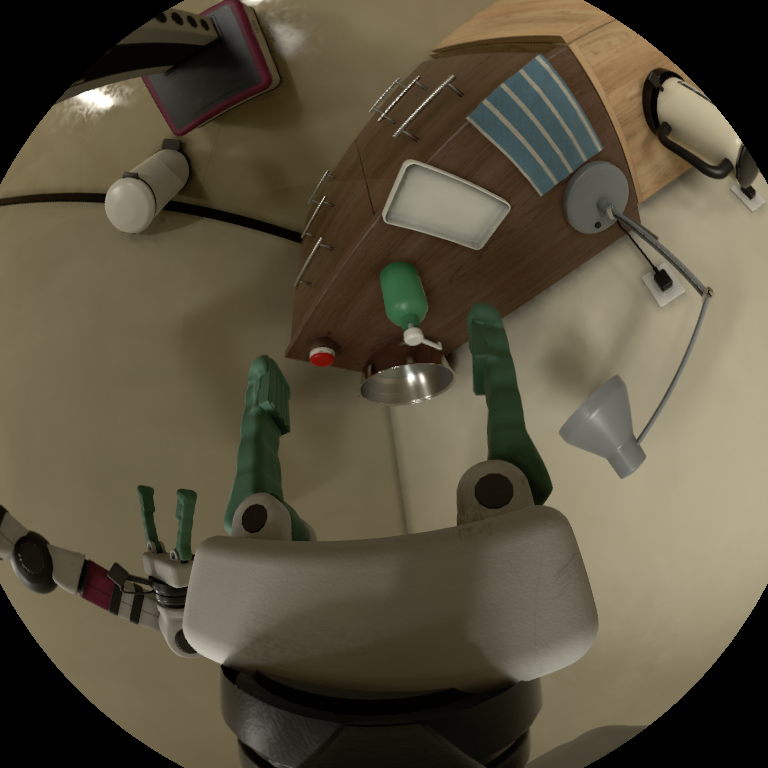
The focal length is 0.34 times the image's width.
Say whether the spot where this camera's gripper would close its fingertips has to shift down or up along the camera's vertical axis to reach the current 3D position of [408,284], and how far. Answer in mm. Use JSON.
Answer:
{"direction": "up", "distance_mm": 150}

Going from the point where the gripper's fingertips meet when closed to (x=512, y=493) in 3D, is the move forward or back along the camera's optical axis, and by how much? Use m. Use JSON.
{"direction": "back", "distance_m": 0.084}

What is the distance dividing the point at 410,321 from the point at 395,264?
11.9 centimetres

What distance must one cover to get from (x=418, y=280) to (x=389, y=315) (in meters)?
0.09

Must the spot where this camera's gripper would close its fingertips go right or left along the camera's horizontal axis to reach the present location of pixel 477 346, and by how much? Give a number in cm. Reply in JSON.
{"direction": "right", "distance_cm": 4.4}

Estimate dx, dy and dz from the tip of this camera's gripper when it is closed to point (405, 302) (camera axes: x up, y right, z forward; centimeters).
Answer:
(11.4, 4.2, 27.2)

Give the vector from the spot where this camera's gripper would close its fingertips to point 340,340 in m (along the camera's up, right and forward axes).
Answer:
(0.094, -0.105, 0.523)

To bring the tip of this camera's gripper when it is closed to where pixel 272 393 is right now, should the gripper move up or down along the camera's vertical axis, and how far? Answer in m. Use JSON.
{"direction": "down", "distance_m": 0.022}

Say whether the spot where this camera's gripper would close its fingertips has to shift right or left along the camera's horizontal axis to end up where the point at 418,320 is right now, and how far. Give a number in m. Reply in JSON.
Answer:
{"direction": "right", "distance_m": 0.063}

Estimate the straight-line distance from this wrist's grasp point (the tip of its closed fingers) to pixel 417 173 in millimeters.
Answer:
324

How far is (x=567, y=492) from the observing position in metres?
0.45

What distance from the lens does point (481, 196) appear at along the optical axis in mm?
321

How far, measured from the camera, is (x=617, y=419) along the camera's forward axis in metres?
0.24

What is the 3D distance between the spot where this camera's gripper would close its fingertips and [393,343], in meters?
0.49

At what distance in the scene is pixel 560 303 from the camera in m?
0.52

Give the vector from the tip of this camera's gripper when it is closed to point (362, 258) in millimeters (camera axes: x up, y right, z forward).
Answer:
(207, -32, 296)

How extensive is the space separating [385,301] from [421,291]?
65 mm

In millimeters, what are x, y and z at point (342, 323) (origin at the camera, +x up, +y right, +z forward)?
(142, -97, 595)

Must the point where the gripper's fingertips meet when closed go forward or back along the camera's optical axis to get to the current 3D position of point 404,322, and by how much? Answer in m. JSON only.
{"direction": "forward", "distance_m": 0.283}

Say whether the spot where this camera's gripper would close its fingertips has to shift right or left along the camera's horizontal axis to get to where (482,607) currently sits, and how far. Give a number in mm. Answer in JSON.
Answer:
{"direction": "right", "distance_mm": 22}
